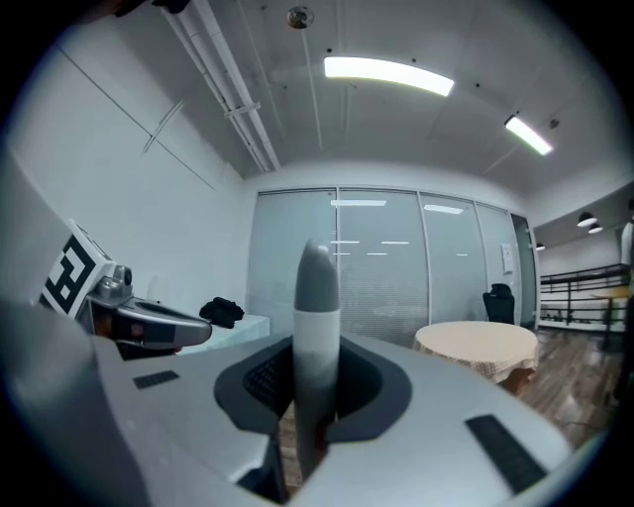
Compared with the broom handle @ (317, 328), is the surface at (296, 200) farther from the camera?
Yes.
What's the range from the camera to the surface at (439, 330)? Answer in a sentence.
That's 105 cm.
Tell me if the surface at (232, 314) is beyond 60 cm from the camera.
Yes.
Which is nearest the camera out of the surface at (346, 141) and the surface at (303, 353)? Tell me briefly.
The surface at (303, 353), I think.
